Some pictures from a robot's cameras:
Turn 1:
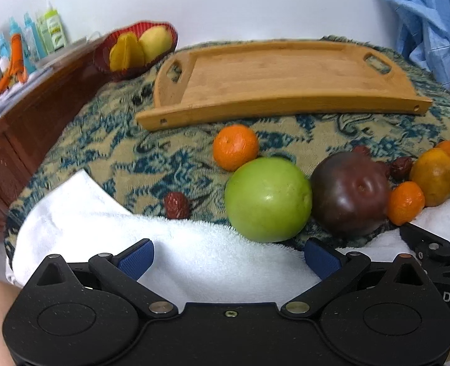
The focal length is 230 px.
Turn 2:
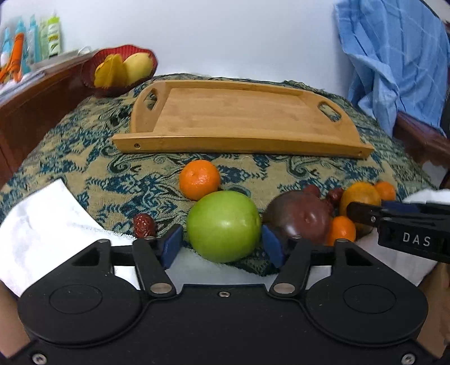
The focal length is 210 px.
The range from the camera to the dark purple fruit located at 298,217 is 0.16 metres.
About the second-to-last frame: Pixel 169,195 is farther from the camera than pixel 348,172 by 0.04 metres.
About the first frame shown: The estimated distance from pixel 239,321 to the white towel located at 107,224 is 0.16 metres.
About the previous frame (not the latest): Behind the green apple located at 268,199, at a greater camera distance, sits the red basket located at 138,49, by 0.28 metres.
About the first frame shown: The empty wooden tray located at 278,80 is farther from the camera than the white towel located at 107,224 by 0.12 metres.
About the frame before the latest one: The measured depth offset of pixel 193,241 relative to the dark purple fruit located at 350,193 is 0.02 metres.
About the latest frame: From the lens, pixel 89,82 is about 0.41 metres away.
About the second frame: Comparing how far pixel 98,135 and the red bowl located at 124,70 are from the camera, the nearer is pixel 98,135.
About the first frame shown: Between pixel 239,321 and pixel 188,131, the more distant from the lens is pixel 188,131.
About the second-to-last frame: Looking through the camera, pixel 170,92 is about 0.28 metres away.
